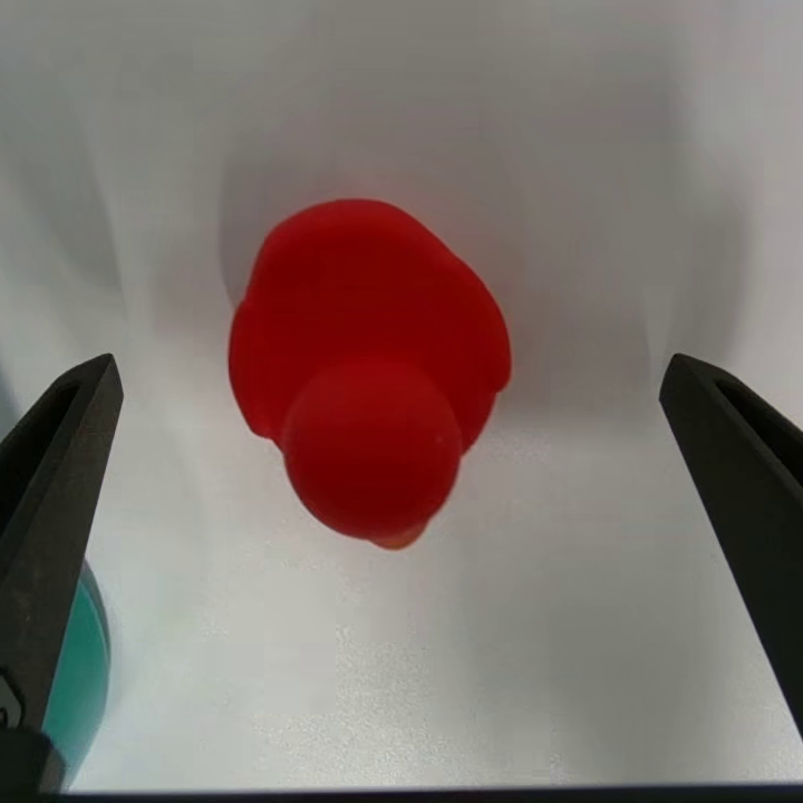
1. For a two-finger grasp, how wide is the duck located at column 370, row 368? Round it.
around 4 cm
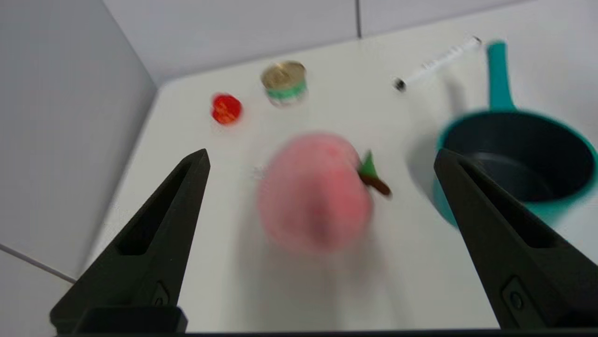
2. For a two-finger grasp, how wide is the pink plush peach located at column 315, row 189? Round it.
around 9 cm
